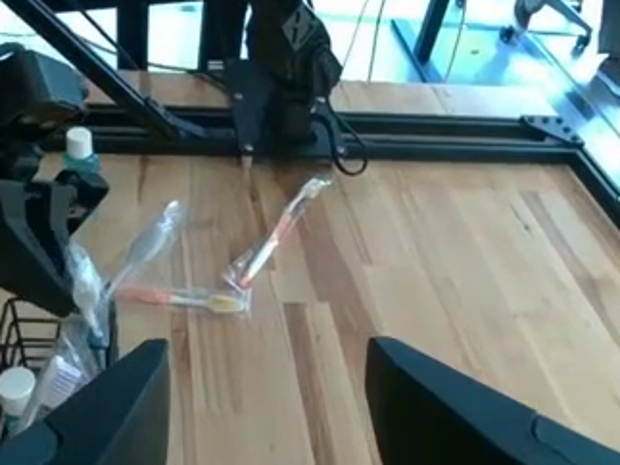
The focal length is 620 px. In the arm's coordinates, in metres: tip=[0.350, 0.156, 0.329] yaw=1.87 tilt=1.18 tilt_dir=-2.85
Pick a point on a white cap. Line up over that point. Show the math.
White cap: pixel (18, 375)
Where the gripper would land: below the image
Gap right in the image ≈ -0.126 m
Gap up in the image ≈ 0.157 m
Image right, in the arm's axes = (cos(yaw), sin(yaw)) = (cos(1.87), sin(1.87)) = (-0.295, 0.956)
Image up, in the arm's axes = (-sin(yaw), cos(yaw)) = (-0.956, -0.295)
Move = gap right × image right + gap up × image up = -0.126 × (-0.295, 0.956) + 0.157 × (-0.956, -0.295) = (-0.113, -0.167) m
Target = tip + move = (0.350, 0.156) + (-0.113, -0.167) = (0.237, -0.011) m
Length of the move = √((-0.113)² + (-0.167)²) = 0.202 m
Already lined up (within 0.02 m)? 0.202 ≥ 0.02, so no
